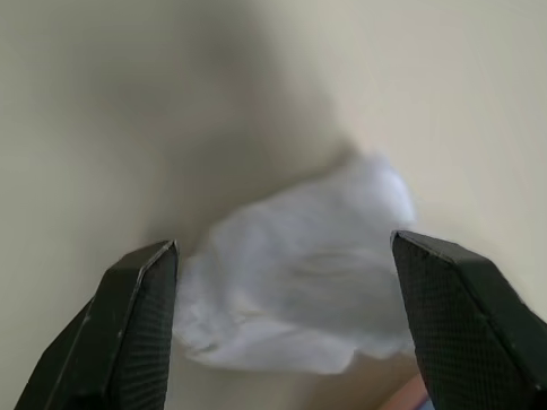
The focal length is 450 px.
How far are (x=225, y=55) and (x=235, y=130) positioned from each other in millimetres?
22

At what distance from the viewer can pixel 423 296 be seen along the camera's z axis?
0.287ft

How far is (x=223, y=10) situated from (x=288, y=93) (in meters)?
0.03

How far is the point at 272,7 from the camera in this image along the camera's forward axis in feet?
0.46

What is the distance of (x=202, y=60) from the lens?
0.12 metres

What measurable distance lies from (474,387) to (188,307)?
6.0cm

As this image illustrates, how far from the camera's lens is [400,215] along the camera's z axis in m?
0.13

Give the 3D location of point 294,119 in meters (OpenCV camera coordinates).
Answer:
(0.006, -0.025, 0.135)

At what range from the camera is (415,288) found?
9.2cm

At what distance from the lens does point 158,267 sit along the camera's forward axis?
8.0cm

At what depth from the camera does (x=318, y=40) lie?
0.483 feet

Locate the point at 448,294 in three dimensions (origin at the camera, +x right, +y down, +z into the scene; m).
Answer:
(0.029, 0.015, 0.077)

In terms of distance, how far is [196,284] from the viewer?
104 millimetres

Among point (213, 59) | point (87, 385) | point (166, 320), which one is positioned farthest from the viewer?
point (213, 59)

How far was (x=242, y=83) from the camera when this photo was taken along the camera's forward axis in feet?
0.42

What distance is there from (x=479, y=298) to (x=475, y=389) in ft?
0.04

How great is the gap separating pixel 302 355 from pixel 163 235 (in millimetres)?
45

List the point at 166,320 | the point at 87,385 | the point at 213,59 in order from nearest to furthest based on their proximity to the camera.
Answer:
1. the point at 87,385
2. the point at 166,320
3. the point at 213,59

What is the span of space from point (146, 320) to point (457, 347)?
51mm

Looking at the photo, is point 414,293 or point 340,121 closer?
point 414,293

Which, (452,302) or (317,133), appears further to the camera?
(317,133)

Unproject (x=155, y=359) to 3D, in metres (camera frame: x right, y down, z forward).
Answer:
(-0.020, 0.027, 0.075)

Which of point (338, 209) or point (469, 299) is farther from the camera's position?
point (338, 209)
